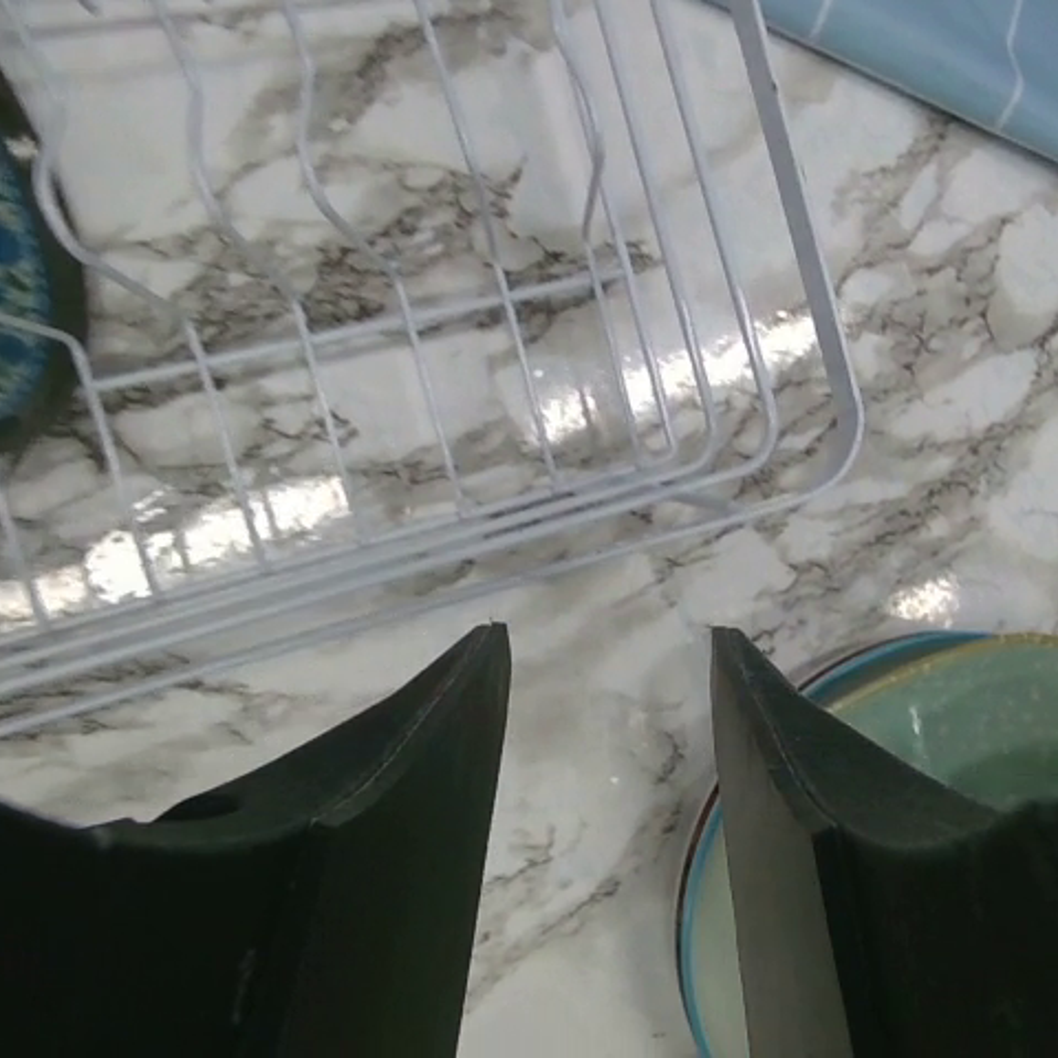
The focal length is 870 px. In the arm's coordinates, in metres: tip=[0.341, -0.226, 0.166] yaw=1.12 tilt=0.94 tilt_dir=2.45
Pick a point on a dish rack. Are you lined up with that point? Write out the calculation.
Dish rack: at (547, 384)
Spot straight below the gripper: (490, 606)
Error right in the image ≈ 0.018 m
Error up in the image ≈ 0.077 m
Image right, in the arm's axes = (cos(yaw), sin(yaw)) = (cos(1.12), sin(1.12)) = (0.436, 0.900)
Image up, in the arm's axes = (-sin(yaw), cos(yaw)) = (-0.900, 0.436)
Move = error right · image right + error up · image up = 0.018 · (0.436, 0.900) + 0.077 · (-0.900, 0.436) = (-0.061, 0.050) m
Target = tip + move = (0.341, -0.226) + (-0.061, 0.050) = (0.280, -0.176) m
Distance to move = √((-0.061)² + 0.050²) = 0.079 m
Lined up (within 0.02 m)? 0.079 ≥ 0.02, so no
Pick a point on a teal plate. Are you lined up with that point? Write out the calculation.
Teal plate: at (5, 380)
Spot straight below the gripper: (490, 606)
Error right in the image ≈ -0.130 m
Error up in the image ≈ 0.062 m
Image right, in the arm's axes = (cos(yaw), sin(yaw)) = (cos(1.12), sin(1.12)) = (0.436, 0.900)
Image up, in the arm's axes = (-sin(yaw), cos(yaw)) = (-0.900, 0.436)
Move = error right · image right + error up · image up = -0.130 · (0.436, 0.900) + 0.062 · (-0.900, 0.436) = (-0.112, -0.090) m
Target = tip + move = (0.341, -0.226) + (-0.112, -0.090) = (0.229, -0.316) m
Distance to move = √((-0.112)² + (-0.090)²) = 0.144 m
Lined up (within 0.02 m)? 0.144 ≥ 0.02, so no
